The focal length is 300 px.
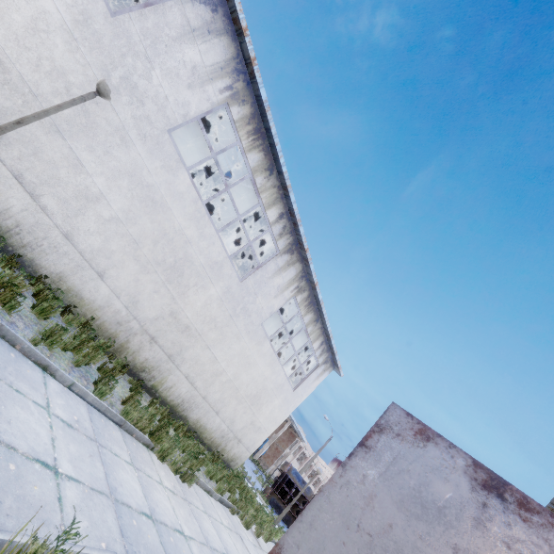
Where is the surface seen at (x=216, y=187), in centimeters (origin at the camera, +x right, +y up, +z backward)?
(-360, 523, -1771)

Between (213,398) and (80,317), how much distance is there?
6.48 m

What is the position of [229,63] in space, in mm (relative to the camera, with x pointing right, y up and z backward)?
(-1363, 6050, -8575)

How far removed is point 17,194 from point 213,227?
4.96m

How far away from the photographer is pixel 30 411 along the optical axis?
361cm

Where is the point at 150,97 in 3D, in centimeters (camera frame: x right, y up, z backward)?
(-323, 455, -763)

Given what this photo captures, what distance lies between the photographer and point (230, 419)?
45.2 ft

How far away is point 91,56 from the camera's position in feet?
21.9

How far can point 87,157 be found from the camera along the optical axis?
23.7 feet

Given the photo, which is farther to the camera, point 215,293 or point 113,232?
point 215,293

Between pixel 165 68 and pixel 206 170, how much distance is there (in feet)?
32.1

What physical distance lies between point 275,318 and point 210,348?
11.2 metres

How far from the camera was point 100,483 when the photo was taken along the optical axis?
12.7ft

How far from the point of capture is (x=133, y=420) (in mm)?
6365

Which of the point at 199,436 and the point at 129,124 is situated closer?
the point at 129,124

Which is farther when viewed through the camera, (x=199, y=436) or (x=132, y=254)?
(x=199, y=436)

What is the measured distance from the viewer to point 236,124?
30.5ft

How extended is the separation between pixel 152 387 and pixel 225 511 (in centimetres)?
451

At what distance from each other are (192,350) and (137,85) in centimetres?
830

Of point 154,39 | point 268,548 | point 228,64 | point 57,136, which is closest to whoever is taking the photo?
point 57,136

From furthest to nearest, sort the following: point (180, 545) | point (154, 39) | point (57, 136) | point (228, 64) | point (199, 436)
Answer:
1. point (199, 436)
2. point (228, 64)
3. point (154, 39)
4. point (57, 136)
5. point (180, 545)

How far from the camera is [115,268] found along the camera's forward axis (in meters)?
8.45

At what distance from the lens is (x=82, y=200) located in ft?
24.4
